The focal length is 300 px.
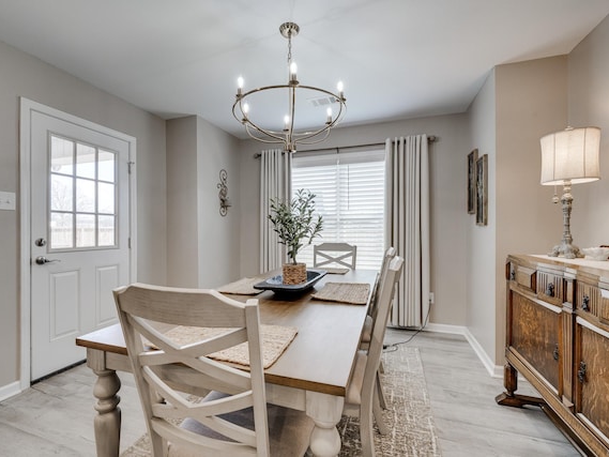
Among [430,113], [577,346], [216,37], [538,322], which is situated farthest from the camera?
[430,113]

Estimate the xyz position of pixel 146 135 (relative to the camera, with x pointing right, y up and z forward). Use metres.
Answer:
(-1.75, 1.03, 3.30)

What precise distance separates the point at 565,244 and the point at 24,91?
3.77m

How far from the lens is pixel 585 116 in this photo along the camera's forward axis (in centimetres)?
211

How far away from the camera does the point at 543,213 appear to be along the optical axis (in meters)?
2.36

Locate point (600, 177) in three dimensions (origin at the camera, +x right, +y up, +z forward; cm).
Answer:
(185, 32, 194)

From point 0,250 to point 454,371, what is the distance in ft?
11.5

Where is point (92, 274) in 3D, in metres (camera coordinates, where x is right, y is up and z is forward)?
(-1.93, -0.42, 2.71)

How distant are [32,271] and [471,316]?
3.93m

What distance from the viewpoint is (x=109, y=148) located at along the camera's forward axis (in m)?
2.88

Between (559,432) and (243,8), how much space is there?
3.06 metres

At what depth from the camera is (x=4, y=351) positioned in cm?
207

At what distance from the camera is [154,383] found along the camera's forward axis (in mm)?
868

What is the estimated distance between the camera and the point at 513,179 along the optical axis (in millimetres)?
2397

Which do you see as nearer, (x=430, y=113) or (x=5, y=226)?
(x=5, y=226)

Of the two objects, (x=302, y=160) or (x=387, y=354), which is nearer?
(x=387, y=354)

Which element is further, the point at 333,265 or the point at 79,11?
the point at 333,265

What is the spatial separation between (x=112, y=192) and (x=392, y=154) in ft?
10.0

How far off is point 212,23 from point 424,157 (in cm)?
254

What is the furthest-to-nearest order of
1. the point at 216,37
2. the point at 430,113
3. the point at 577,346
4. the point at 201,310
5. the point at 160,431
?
the point at 430,113
the point at 216,37
the point at 577,346
the point at 160,431
the point at 201,310

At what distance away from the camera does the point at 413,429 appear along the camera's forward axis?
5.81 feet

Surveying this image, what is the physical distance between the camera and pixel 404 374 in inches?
96.3

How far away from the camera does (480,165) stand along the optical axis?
9.27 ft
